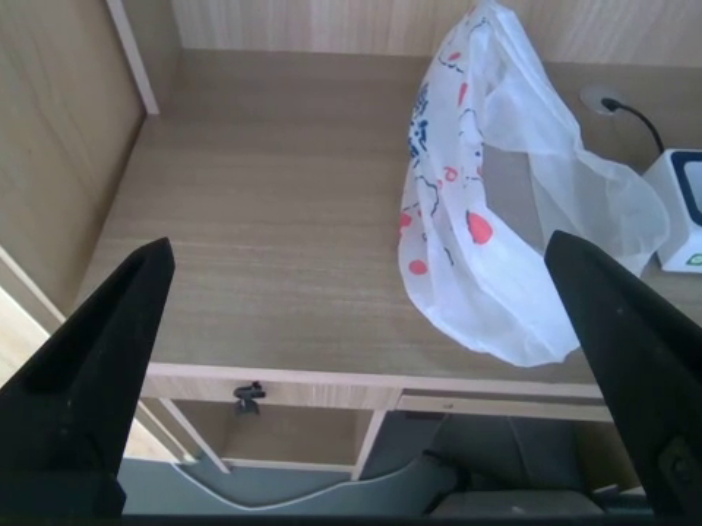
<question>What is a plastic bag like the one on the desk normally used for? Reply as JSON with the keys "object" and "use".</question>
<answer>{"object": "plastic bag", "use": "carrying or holding items"}</answer>
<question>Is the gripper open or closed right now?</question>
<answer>It is open.</answer>
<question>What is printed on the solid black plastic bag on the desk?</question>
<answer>The bag is not black but white, with red and blue printed markings on it.</answer>
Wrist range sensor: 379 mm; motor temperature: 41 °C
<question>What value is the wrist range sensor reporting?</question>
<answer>The wrist range sensor is reporting 379 mm.</answer>
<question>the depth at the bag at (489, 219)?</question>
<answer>38.2 centimetres</answer>
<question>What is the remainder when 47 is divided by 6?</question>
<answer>The remainder is 5.</answer>
